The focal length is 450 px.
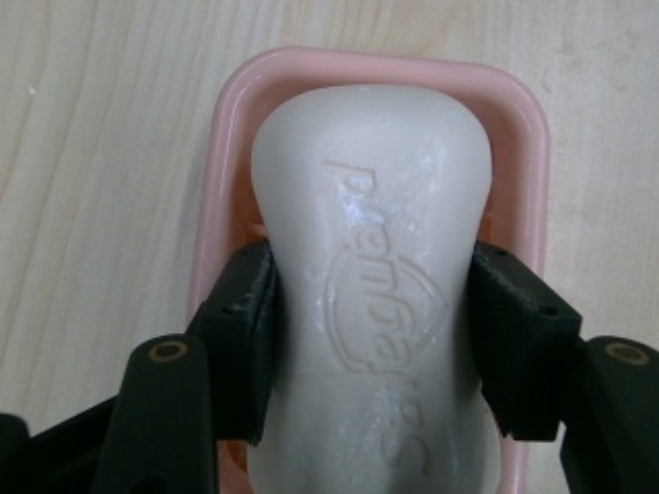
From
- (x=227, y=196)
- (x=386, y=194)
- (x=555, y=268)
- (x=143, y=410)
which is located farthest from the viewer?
(x=555, y=268)

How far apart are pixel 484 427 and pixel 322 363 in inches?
1.24

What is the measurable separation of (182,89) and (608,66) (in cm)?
13.9

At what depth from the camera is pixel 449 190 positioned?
0.257ft

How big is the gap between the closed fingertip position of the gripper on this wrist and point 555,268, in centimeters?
6.7

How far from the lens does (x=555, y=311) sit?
68 millimetres

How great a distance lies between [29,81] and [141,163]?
47 millimetres

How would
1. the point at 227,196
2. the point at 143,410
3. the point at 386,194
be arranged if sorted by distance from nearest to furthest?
the point at 143,410
the point at 386,194
the point at 227,196

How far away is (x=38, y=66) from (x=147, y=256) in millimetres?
73

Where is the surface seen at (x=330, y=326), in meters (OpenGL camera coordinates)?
(0.000, -0.013, -0.072)

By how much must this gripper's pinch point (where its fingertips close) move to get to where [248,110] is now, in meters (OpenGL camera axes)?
(-0.031, 0.043, -0.002)

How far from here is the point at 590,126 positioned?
5.63 inches

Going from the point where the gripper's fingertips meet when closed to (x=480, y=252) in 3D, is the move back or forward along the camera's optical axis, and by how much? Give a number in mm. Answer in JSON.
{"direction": "back", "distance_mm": 26}

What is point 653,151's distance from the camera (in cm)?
14.2

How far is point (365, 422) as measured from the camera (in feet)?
0.22

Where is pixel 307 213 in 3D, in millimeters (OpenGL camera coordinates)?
(-4, 6, -78)

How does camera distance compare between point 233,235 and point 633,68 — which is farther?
point 633,68

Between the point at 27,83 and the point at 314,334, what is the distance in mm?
138

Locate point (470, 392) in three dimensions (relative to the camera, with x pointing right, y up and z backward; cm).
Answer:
(2.4, -2.5, -7.7)

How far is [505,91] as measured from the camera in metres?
0.11

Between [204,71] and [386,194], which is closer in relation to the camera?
[386,194]

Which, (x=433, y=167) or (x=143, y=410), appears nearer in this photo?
(x=143, y=410)

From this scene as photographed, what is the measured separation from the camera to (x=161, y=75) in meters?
0.14

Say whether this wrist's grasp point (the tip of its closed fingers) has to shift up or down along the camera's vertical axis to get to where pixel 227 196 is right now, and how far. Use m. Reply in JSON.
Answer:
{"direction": "up", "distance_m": 0.020}

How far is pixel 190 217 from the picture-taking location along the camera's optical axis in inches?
5.59

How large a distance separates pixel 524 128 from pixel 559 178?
0.134ft

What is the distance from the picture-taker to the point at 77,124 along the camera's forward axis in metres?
0.14
